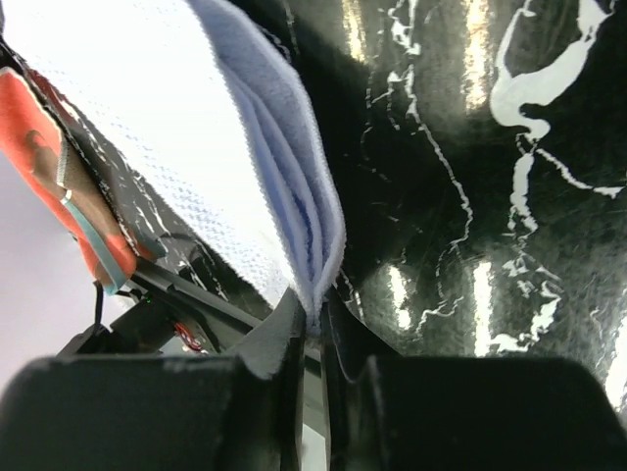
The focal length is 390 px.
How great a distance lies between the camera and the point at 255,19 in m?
0.139

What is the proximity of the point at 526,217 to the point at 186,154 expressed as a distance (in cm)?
16.0

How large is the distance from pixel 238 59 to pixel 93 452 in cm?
14.6

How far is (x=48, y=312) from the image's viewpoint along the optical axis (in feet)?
2.227

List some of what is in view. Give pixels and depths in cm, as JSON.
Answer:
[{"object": "white towel", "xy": [279, 147], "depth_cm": 15.2}]

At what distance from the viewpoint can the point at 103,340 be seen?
0.429 meters

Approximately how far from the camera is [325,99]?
140 millimetres

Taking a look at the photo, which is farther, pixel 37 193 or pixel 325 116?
pixel 37 193

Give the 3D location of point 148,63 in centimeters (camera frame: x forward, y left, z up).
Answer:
(17.6, 7.8, 8.2)

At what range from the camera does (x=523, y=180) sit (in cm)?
11.2

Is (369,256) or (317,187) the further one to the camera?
(369,256)

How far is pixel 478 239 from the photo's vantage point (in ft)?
0.440

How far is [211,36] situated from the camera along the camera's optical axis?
147mm

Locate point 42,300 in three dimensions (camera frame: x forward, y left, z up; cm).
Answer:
(66.8, 48.4, -10.7)

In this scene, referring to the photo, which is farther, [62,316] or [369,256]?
[62,316]

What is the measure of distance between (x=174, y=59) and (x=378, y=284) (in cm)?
13.7

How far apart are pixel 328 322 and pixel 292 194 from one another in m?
0.065

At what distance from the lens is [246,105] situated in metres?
0.149
